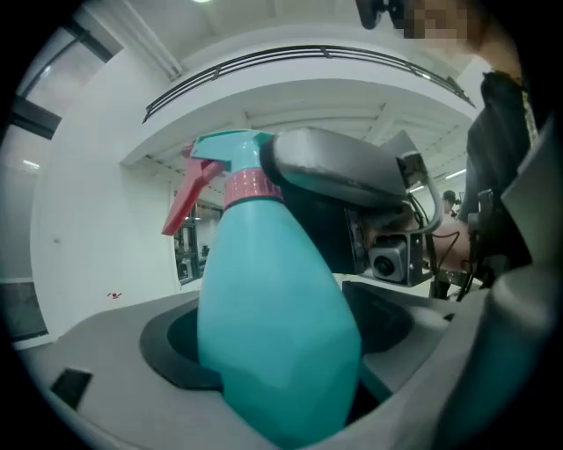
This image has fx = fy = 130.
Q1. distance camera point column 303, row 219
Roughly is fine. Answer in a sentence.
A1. In camera coordinates, point column 303, row 219 has a depth of 10 centimeters.

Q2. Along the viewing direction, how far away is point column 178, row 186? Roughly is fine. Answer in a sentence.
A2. The depth of point column 178, row 186 is 194 centimeters.

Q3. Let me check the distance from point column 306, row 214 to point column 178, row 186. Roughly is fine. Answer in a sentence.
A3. Going straight from point column 306, row 214 to point column 178, row 186 covers 270 centimeters.

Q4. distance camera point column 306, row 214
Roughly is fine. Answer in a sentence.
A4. Point column 306, row 214 appears at a camera distance of 10 centimeters.

